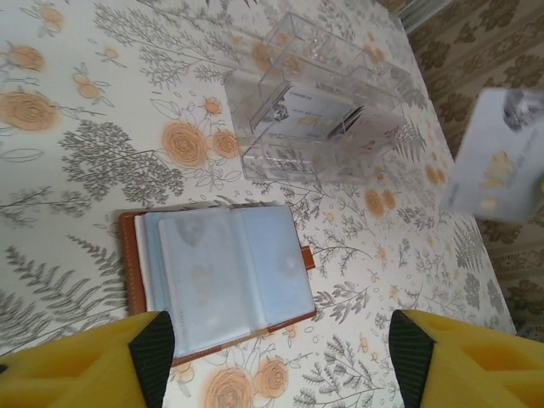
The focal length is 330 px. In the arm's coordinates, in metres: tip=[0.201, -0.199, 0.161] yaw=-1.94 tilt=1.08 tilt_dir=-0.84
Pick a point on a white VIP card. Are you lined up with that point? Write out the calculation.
White VIP card: pixel (497, 173)
Going straight down, the gripper lands at: (121, 346)
Offset right in the image ≈ 0.140 m
Offset up in the image ≈ 0.087 m
Image right, in the arm's axes = (cos(yaw), sin(yaw)) = (cos(-1.94), sin(-1.94)) = (-0.361, -0.933)
Image up, in the arm's axes = (-sin(yaw), cos(yaw)) = (0.933, -0.361)
Move = offset right · image right + offset up · image up = 0.140 · (-0.361, -0.933) + 0.087 · (0.933, -0.361) = (0.031, -0.162) m
Target = tip + move = (0.201, -0.199) + (0.031, -0.162) = (0.232, -0.361) m
Distance to move = √(0.031² + (-0.162)²) = 0.165 m
Lined up (within 0.02 m)? 0.165 ≥ 0.02, so no
